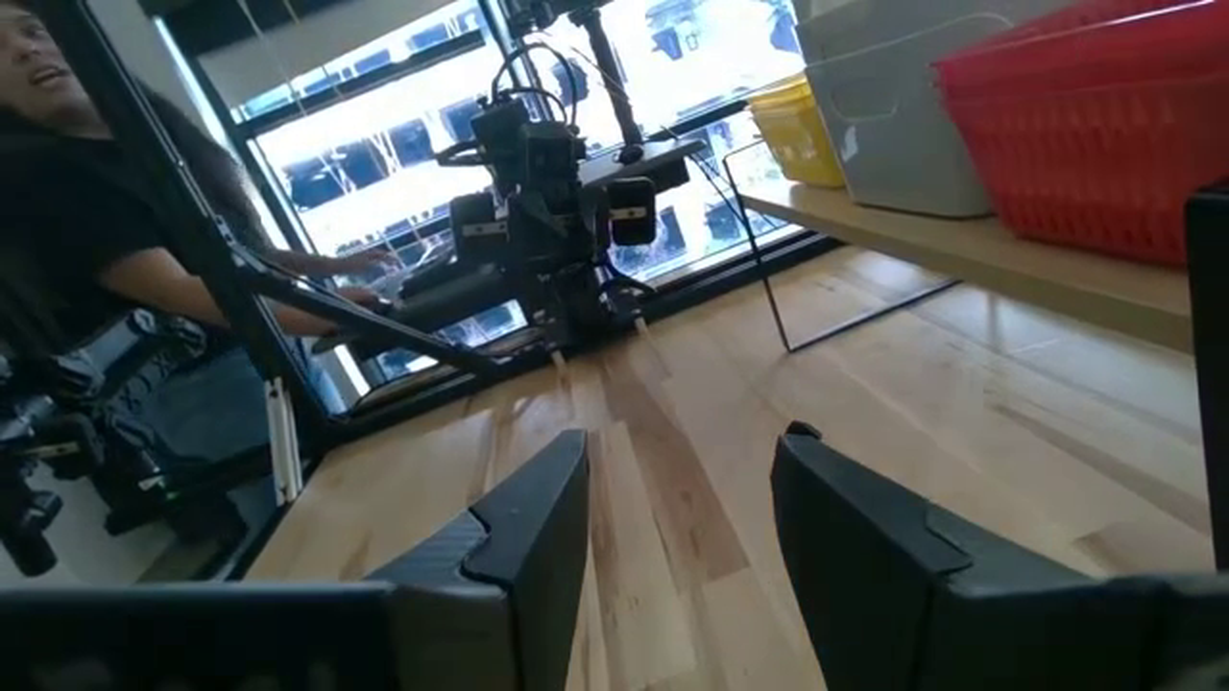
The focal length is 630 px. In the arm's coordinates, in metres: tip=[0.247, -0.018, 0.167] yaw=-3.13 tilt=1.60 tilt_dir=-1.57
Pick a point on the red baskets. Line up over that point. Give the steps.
Red baskets: at (1103, 133)
Going straight down, the gripper lands: below the picture
Error right in the picture ~ 0.134 m
Error up in the picture ~ 0.086 m
Picture right, in the arm's axes = (cos(yaw), sin(yaw)) = (cos(-3.13), sin(-3.13)) = (-1.000, -0.012)
Picture up, in the arm's axes = (-sin(yaw), cos(yaw)) = (0.012, -1.000)
Move = error right * picture right + error up * picture up = 0.134 * (-1.000, -0.012) + 0.086 * (0.012, -1.000) = (-0.133, -0.088) m
Goal = tip + move = (0.247, -0.018) + (-0.133, -0.088) = (0.114, -0.106) m
Distance to move = sqrt((-0.133)**2 + (-0.088)**2) = 0.159 m
Already lined up (within 0.02 m)? 0.159 >= 0.02, so no
